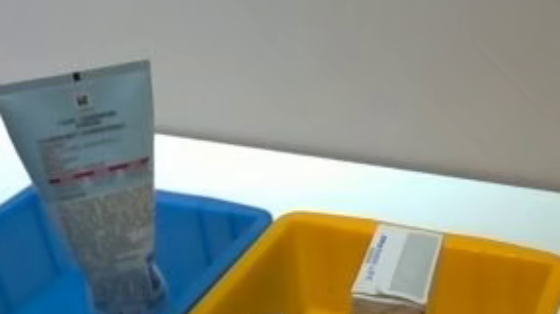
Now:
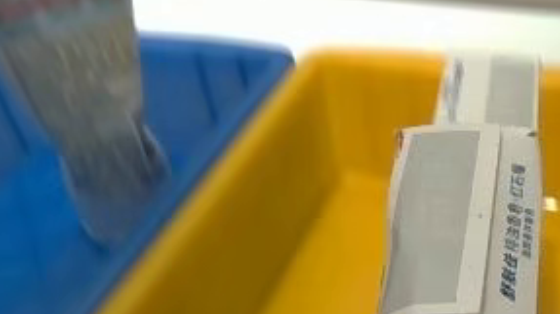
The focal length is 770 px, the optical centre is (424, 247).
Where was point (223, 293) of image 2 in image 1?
out of view
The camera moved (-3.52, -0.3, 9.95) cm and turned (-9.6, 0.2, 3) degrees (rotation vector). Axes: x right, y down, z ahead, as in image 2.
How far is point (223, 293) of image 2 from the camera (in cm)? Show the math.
In image 1: out of view, so can't triangulate
Depth ~ 28.9 cm
